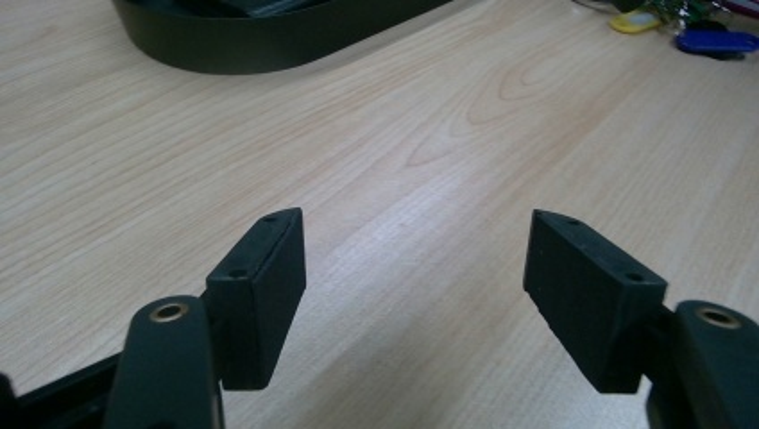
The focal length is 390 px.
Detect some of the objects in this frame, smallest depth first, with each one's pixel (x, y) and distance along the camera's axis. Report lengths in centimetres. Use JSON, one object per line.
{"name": "black plastic tray", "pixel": [169, 33], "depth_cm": 19.6}
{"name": "blue key tag", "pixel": [693, 42], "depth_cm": 24.9}

